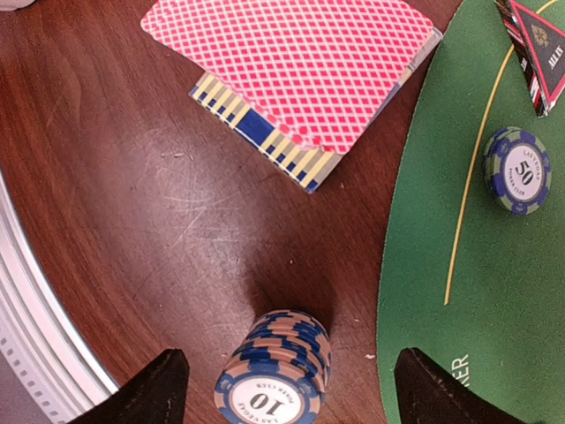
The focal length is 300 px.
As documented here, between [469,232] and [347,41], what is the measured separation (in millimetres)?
102

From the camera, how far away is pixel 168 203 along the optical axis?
0.14m

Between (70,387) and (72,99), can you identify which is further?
(70,387)

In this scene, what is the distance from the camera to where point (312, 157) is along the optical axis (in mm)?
111

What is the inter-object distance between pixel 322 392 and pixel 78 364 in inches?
6.93

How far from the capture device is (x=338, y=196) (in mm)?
131

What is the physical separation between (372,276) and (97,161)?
153 mm

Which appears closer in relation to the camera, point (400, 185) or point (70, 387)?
point (400, 185)

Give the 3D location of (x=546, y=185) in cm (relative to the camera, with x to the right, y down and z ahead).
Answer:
(12.8, -1.2, 10.9)

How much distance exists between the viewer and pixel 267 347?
0.10 m

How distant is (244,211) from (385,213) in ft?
0.21

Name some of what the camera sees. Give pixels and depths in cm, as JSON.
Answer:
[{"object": "bench", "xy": [106, 221], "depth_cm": 14.2}]

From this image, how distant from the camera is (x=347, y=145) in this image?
94mm

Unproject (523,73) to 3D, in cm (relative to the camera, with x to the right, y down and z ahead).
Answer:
(12.6, -7.2, 11.3)

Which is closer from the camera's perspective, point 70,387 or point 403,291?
point 403,291

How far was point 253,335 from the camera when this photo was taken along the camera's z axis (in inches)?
4.39

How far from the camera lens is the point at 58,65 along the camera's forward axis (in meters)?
0.13

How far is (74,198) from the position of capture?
14.2 cm
